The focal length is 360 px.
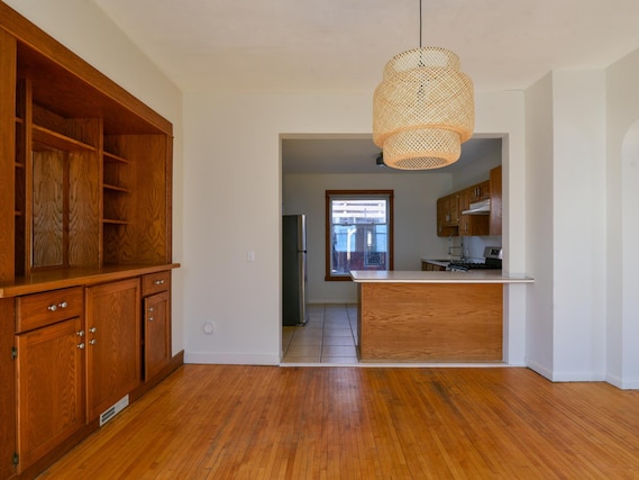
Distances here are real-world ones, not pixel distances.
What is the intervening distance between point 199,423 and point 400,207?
535 centimetres

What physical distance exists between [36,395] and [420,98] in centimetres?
232

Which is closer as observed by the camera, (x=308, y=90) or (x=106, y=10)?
(x=106, y=10)

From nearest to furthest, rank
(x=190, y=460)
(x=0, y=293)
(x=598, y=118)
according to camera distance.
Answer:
(x=0, y=293) → (x=190, y=460) → (x=598, y=118)

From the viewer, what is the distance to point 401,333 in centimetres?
346

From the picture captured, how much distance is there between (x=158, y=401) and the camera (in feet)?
8.73

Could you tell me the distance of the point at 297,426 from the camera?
230cm

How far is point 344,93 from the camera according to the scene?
342 centimetres

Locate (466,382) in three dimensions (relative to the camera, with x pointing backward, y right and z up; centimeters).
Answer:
(-298, 122, -119)

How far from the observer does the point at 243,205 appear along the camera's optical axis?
3.44 m

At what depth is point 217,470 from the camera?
1865mm

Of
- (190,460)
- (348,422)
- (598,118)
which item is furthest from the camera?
(598,118)

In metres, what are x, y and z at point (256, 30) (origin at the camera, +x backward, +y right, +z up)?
(-2.44, -0.42, 1.41)

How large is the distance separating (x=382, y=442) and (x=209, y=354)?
1.97 meters

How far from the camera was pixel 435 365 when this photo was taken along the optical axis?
338 centimetres

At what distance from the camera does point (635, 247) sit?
2.77 meters

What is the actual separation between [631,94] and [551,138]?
0.57 meters

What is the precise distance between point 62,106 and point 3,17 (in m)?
0.97

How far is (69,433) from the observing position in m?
1.99

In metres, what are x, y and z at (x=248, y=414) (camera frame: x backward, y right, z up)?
(-2.47, -0.48, -1.19)

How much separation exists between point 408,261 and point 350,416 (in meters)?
4.74

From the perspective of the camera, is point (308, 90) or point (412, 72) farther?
point (308, 90)

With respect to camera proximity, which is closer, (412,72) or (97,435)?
(412,72)
